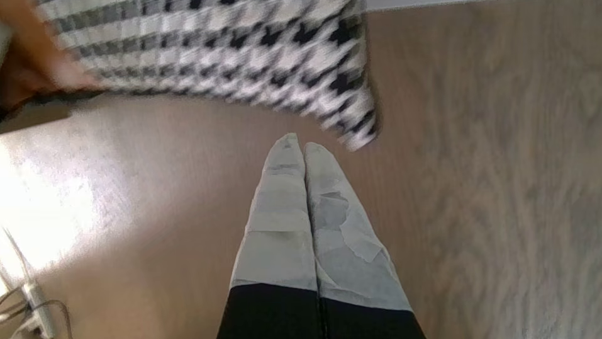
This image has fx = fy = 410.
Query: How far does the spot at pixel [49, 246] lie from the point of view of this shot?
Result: Looks like 107 centimeters.
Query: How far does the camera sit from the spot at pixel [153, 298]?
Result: Roughly 81 centimeters from the viewpoint.
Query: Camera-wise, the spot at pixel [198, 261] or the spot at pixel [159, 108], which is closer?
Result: The closer one is the spot at pixel [159, 108].
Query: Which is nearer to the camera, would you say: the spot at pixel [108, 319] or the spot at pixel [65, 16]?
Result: The spot at pixel [65, 16], by the look of it.
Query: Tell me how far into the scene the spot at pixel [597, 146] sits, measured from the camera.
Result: Roughly 29 centimeters from the viewpoint.
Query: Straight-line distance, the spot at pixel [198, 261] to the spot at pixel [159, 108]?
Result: I'd say 26 centimeters.
